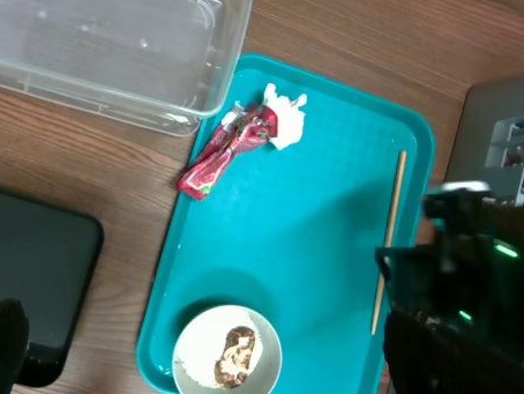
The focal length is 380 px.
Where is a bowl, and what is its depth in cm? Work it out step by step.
Location: (202, 340)
Endpoints: (174, 349), (281, 349)
Apparent size = 281 - 174 = 107 px
Actual size ≈ 12.1 cm
Distance from the camera = focal length × actual size / apparent size = 380 × 12.1 / 107 = 43.0 cm
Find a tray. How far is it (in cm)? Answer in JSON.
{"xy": [271, 244], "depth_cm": 46.4}
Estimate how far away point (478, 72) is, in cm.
52.4
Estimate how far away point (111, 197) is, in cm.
43.9
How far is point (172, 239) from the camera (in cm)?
44.2
